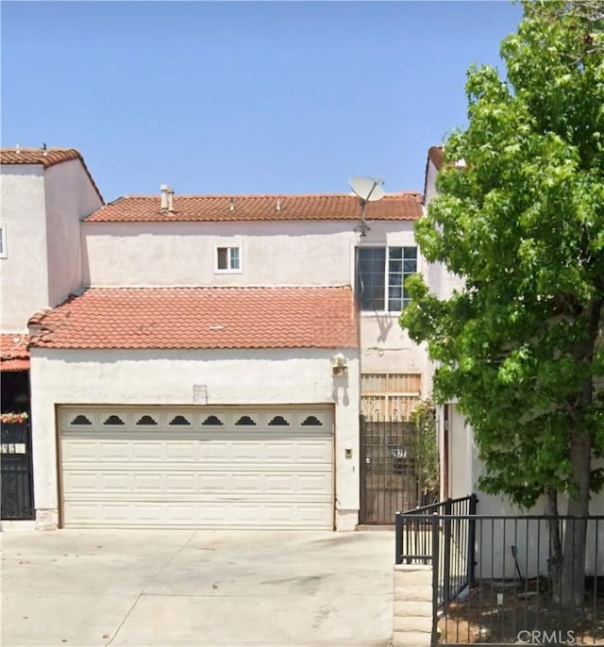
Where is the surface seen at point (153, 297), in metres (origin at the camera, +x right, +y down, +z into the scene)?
(-3.29, -0.58, 15.31)

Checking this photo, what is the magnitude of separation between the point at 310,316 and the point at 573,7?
7.93 metres

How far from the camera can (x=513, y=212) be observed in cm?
640

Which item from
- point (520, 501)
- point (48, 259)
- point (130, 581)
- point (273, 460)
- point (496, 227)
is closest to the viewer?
point (496, 227)

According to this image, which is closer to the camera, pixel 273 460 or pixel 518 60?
pixel 518 60

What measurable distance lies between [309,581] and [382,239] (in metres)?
9.38

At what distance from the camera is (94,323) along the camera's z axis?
44.0ft

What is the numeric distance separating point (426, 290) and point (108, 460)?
7.38 m

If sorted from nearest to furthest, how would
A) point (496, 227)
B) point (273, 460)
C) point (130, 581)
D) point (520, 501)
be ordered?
point (496, 227) < point (520, 501) < point (130, 581) < point (273, 460)

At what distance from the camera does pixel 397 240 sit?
1655cm

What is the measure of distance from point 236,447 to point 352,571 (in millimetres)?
3624

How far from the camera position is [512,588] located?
27.7ft

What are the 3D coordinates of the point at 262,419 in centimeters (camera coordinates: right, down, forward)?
(-71, 173, 1248)

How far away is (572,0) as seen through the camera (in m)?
6.83

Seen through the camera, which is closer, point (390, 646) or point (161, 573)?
point (390, 646)

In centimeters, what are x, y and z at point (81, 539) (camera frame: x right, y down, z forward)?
(-376, 368, 1178)

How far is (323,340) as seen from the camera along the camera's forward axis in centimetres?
1245

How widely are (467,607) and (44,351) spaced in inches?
332

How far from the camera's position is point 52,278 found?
48.9 ft

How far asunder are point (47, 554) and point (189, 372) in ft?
12.2

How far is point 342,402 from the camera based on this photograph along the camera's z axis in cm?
1224

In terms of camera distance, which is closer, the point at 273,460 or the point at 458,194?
the point at 458,194

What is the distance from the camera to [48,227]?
14.9m
